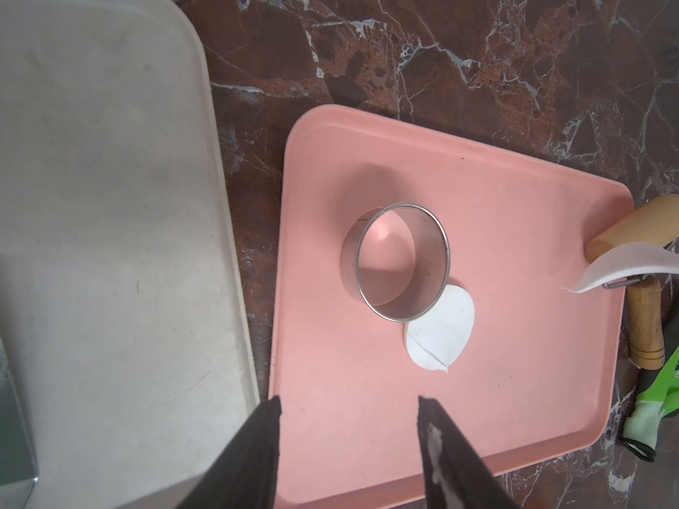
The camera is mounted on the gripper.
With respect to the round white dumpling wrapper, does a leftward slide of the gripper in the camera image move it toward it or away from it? Away from it
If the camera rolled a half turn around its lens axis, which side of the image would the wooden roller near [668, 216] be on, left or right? Left
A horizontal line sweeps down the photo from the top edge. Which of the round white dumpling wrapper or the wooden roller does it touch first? The wooden roller
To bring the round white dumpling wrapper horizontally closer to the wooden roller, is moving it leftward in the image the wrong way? Yes
